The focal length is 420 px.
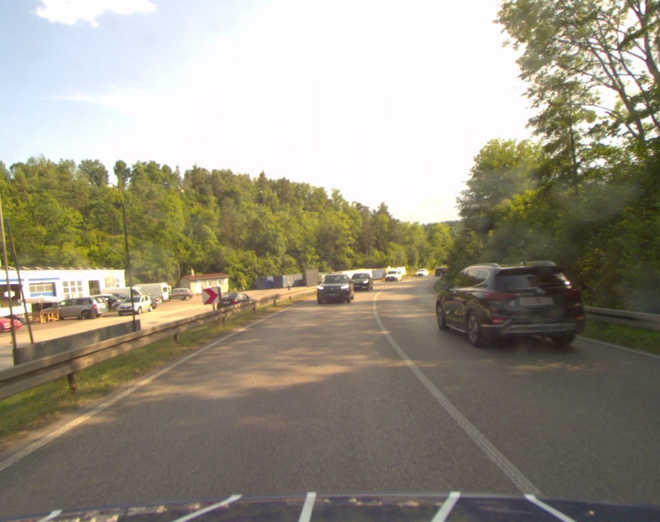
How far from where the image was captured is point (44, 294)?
123 feet

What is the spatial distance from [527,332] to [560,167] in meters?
21.4

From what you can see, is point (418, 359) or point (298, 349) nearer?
point (418, 359)

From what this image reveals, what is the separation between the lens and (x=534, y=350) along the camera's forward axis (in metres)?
6.32

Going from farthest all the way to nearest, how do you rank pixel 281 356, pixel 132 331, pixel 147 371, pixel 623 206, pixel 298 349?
pixel 623 206
pixel 132 331
pixel 298 349
pixel 281 356
pixel 147 371

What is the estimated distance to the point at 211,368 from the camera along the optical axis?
781cm

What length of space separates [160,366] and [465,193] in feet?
125

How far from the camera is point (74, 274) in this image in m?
42.0

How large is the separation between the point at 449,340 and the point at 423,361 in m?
2.65

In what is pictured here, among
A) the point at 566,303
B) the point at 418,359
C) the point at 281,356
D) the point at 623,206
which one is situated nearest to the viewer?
the point at 566,303

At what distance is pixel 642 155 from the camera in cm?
1751

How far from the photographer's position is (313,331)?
12.7 metres

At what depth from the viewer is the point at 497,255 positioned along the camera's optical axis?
2532 cm

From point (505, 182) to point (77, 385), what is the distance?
39476 mm

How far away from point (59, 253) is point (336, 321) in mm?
75308

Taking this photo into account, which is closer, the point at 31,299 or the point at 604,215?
the point at 604,215

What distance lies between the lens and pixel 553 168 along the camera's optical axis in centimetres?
2376

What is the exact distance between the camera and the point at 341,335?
11874mm

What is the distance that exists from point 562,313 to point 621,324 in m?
0.79

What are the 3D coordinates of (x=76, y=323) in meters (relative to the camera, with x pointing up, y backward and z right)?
(-4.63, -30.29, -18.80)

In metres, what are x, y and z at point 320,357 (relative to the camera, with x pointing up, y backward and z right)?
(-2.01, -8.68, -0.23)

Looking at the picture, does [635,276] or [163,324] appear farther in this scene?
[163,324]

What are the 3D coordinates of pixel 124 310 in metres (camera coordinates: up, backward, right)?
(-4.11, -33.76, -16.89)
